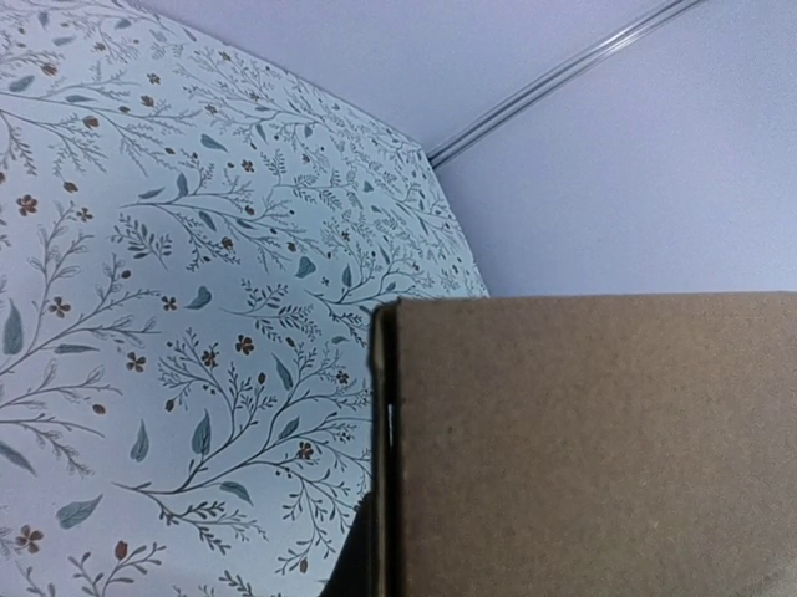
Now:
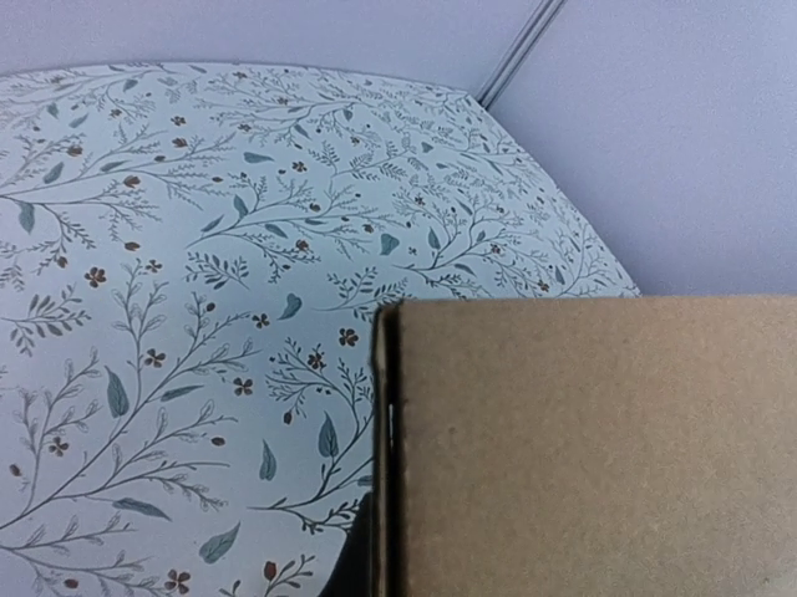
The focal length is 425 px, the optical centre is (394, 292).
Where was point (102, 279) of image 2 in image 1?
[32, 209]
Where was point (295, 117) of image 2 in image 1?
[260, 117]
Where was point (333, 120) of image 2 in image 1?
[292, 131]
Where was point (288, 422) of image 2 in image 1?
[169, 409]
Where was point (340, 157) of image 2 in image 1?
[287, 170]
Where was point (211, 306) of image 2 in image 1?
[126, 273]
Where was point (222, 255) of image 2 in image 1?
[151, 227]
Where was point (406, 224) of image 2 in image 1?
[327, 254]
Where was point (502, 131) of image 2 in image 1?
[441, 194]
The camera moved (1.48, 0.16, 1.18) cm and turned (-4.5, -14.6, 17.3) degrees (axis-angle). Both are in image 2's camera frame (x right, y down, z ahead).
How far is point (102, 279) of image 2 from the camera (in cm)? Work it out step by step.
Match in image 1: (32, 209)
Lens distortion: too large to triangulate
Depth ≈ 25.5 cm
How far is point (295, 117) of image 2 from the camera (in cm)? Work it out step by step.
Match in image 1: (260, 117)
Lens distortion: too large to triangulate
Depth ≈ 47.3 cm
